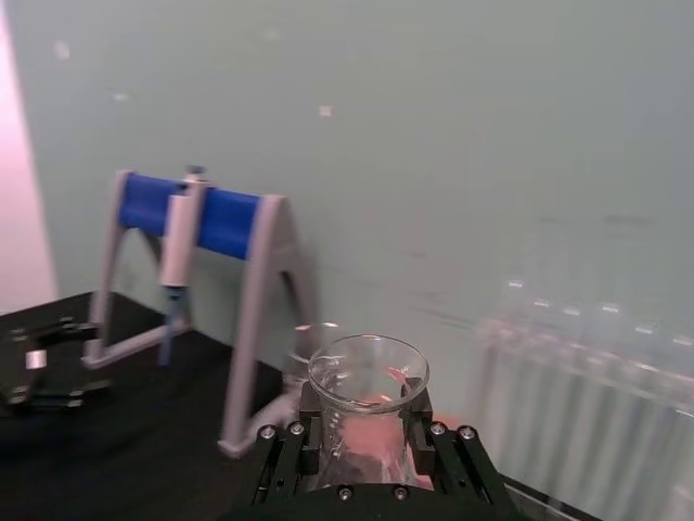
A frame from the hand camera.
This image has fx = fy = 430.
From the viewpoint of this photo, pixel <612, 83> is 32.1 cm away.
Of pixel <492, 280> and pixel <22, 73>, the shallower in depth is pixel <492, 280>.
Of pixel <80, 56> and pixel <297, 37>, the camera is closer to pixel <297, 37>.
